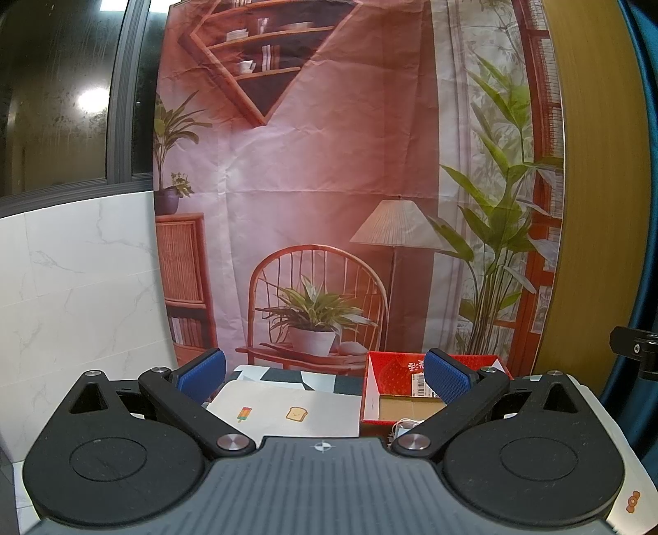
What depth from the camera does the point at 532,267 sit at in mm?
680

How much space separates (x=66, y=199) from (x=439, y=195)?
1187mm

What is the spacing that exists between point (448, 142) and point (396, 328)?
1.648ft

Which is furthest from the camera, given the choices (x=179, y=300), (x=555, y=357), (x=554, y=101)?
(x=179, y=300)

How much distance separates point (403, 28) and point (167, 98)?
69.0 centimetres

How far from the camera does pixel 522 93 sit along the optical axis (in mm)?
554

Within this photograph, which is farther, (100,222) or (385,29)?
(100,222)

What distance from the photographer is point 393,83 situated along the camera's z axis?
0.62 meters

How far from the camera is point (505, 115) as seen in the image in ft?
1.93

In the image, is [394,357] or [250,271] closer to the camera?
[394,357]

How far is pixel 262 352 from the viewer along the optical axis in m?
0.91

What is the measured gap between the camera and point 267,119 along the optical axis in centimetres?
69.9

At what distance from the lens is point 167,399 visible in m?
0.07

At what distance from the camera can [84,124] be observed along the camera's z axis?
2.671 ft

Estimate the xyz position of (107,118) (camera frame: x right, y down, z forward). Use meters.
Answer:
(-0.853, -0.619, 0.866)

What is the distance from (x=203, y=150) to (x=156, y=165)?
0.18m

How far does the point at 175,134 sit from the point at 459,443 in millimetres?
941

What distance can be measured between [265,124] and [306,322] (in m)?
0.54

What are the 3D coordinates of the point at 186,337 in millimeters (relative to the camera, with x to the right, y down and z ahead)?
(-458, 205, 940)

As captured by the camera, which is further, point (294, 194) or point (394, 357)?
point (294, 194)

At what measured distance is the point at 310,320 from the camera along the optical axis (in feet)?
2.78

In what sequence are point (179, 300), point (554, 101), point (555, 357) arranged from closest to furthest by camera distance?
point (554, 101) < point (555, 357) < point (179, 300)

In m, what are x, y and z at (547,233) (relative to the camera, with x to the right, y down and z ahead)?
(0.588, -0.110, 0.645)
